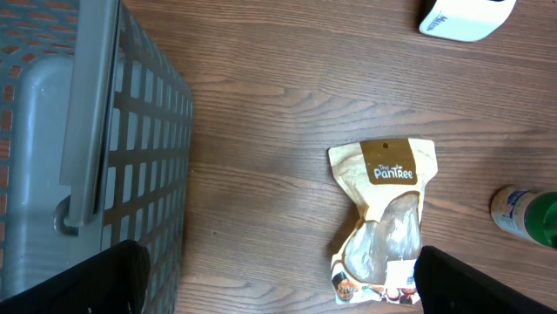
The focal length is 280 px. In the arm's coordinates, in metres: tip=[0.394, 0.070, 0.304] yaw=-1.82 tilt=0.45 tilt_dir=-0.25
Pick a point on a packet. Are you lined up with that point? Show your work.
Packet: at (384, 168)
Where the gripper would land: (278, 179)
Offset right in the image: about 0.140 m
Offset up in the image: about 0.018 m
Image right, in the arm's axes = (cos(yaw), sin(yaw)) = (cos(-1.82), sin(-1.82)) = (-0.247, -0.969)
Image up, in the arm's axes = (-sin(yaw), cos(yaw)) = (0.969, -0.247)
Move = offset right * image right + offset up * image up = 0.140 * (-0.247, -0.969) + 0.018 * (0.969, -0.247) = (-0.017, -0.140) m
New position = tip + move = (0.394, 0.070) + (-0.017, -0.140) = (0.377, -0.070) m
Length of the move = sqrt((-0.017)^2 + (-0.140)^2) = 0.141 m
Lined up (within 0.02 m)? 0.141 >= 0.02, so no
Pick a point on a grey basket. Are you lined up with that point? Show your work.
Grey basket: at (96, 99)
Where the gripper would land: (278, 179)
Offset right in the image: about -0.094 m
Offset up in the image: about 0.063 m
Image right, in the arm's axes = (cos(yaw), sin(yaw)) = (cos(-1.82), sin(-1.82)) = (-0.247, -0.969)
Image up, in the arm's axes = (-sin(yaw), cos(yaw)) = (0.969, -0.247)
Move = offset right * image right + offset up * image up = -0.094 * (-0.247, -0.969) + 0.063 * (0.969, -0.247) = (0.084, 0.076) m
New position = tip + move = (0.394, 0.070) + (0.084, 0.076) = (0.478, 0.146) m
Length of the move = sqrt(0.084^2 + 0.076^2) = 0.113 m
Lined up (within 0.02 m)? 0.113 >= 0.02, so no
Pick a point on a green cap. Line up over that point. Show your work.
Green cap: at (540, 218)
Where the gripper would land: (278, 179)
Offset right in the image: about 0.302 m
Offset up in the image: about -0.036 m
Image right, in the arm's axes = (cos(yaw), sin(yaw)) = (cos(-1.82), sin(-1.82)) = (-0.247, -0.969)
Image up, in the arm's axes = (-sin(yaw), cos(yaw)) = (0.969, -0.247)
Move = offset right * image right + offset up * image up = 0.302 * (-0.247, -0.969) + (-0.036) * (0.969, -0.247) = (-0.109, -0.284) m
New position = tip + move = (0.394, 0.070) + (-0.109, -0.284) = (0.285, -0.214) m
Length of the move = sqrt((-0.109)^2 + (-0.284)^2) = 0.304 m
Lined up already (within 0.02 m)? 0.304 >= 0.02, so no
